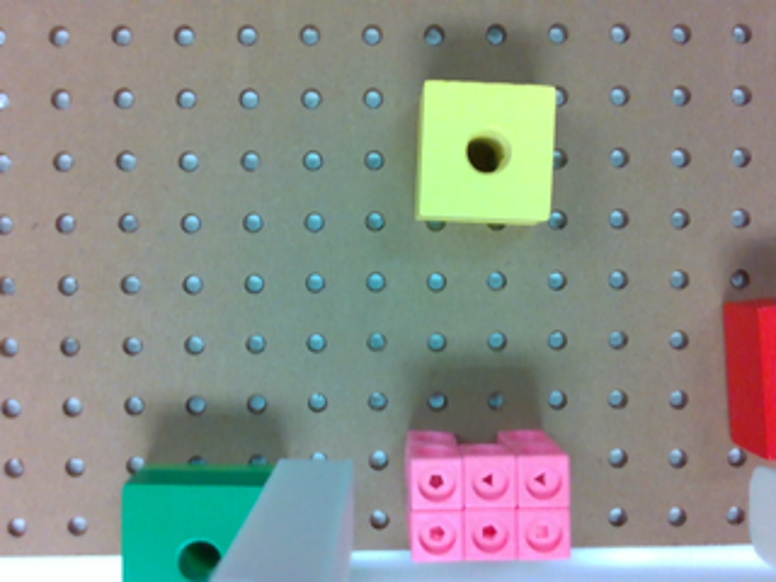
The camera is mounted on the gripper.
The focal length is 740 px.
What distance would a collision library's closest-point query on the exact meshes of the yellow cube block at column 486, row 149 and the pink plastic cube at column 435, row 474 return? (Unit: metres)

0.085

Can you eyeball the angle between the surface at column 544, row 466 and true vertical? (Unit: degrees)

78

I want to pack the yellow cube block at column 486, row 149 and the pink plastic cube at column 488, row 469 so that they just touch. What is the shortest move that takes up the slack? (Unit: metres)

0.084

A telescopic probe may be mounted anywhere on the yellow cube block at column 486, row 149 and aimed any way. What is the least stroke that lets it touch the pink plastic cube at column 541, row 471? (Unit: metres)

0.084

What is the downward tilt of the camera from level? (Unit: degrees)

87

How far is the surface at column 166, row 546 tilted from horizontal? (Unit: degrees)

3

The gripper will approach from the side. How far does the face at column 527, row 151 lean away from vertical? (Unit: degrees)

88

